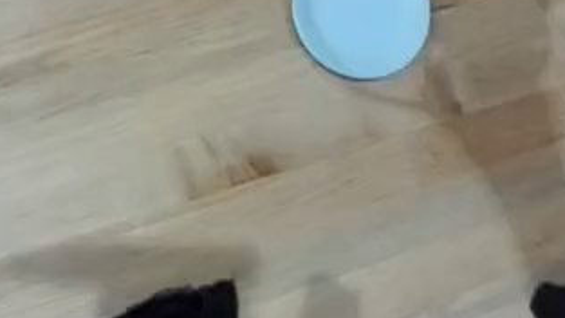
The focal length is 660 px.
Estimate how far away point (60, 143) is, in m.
0.491
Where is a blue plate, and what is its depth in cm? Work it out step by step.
Location: (360, 8)
Edge pixels: (291, 9), (430, 9)
Size in pixels = 430 - 291 = 139 px
Physical size ~ 11.5 cm
Distance = focal length * physical size / size in pixels = 660 * 11.5 / 139 = 54.6 cm
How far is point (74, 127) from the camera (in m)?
0.494
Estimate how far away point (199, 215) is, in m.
0.503
